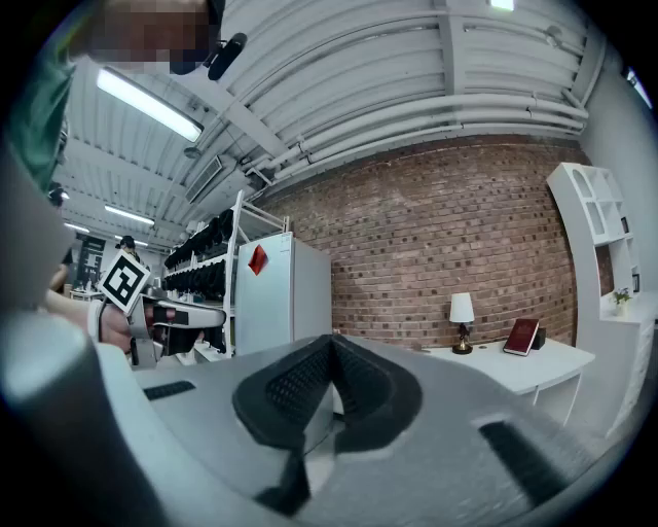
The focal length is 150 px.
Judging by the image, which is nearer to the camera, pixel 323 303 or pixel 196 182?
pixel 323 303

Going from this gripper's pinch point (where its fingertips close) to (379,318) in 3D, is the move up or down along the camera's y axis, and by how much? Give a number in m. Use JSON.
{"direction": "down", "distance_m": 0.409}

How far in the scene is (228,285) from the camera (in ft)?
3.175

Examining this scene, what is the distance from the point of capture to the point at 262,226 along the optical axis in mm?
1484

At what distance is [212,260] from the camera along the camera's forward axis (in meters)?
1.124

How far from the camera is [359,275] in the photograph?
49.28 inches

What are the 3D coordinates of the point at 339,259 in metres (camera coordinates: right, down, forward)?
(0.071, 0.014, 1.356)

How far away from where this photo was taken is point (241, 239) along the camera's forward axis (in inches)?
48.04

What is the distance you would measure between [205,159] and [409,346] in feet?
10.222

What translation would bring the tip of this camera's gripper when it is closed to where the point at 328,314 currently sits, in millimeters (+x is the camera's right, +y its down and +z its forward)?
(-19, 388, 1063)

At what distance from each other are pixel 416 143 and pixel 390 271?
4.262 feet

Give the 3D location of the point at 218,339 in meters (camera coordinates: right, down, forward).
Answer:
(-0.776, 0.554, 0.847)

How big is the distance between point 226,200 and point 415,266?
2.602 meters

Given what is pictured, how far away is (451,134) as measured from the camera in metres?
1.034

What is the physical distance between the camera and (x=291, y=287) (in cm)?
80.0

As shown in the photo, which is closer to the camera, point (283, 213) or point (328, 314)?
point (328, 314)

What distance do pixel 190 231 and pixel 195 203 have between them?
495 millimetres

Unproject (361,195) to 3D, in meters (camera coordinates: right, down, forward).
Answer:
(0.278, -0.594, 1.377)

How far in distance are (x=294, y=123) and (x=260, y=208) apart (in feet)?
3.973

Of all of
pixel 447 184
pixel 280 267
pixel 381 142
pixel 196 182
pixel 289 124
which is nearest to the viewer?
pixel 280 267

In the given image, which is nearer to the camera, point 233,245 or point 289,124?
point 233,245

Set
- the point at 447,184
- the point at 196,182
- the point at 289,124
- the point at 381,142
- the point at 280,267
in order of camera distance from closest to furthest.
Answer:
the point at 280,267
the point at 447,184
the point at 381,142
the point at 289,124
the point at 196,182

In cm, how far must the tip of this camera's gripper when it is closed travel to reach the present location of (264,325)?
86.8

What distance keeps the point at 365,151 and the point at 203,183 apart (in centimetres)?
215.4

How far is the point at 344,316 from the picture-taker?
1.238 m

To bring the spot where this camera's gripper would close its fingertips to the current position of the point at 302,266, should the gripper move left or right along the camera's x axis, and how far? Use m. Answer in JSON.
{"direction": "left", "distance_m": 0.171}

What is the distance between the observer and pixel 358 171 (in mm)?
1446
